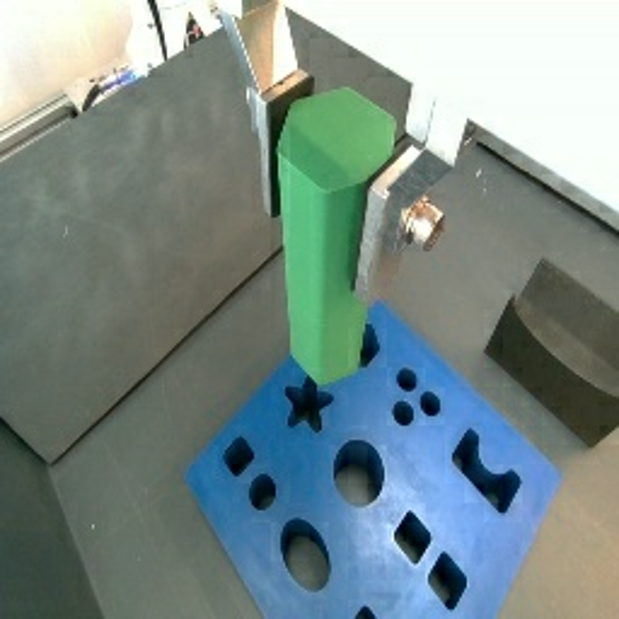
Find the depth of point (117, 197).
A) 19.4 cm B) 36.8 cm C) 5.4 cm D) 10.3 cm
B) 36.8 cm
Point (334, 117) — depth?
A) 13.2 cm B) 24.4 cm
A) 13.2 cm
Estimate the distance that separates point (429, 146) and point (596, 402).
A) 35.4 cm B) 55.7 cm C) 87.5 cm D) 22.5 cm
A) 35.4 cm
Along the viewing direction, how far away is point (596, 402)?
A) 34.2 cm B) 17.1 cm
A) 34.2 cm
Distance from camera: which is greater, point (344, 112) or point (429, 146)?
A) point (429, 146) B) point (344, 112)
B) point (344, 112)
